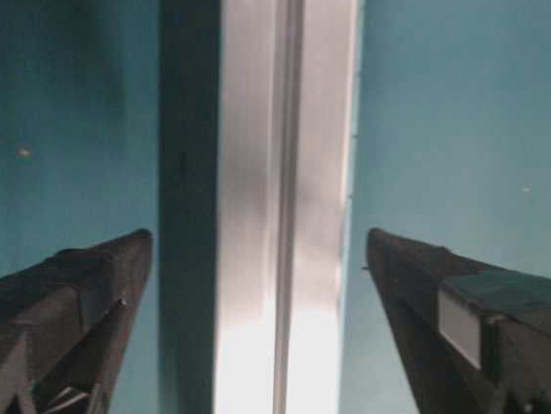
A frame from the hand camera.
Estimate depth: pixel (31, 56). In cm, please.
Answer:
18.0 cm
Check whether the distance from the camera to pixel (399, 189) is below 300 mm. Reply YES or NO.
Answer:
YES
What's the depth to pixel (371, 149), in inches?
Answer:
7.5 in
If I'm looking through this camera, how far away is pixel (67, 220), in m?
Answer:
0.189 m
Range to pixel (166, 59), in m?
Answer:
0.182 m
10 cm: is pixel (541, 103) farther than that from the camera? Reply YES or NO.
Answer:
YES
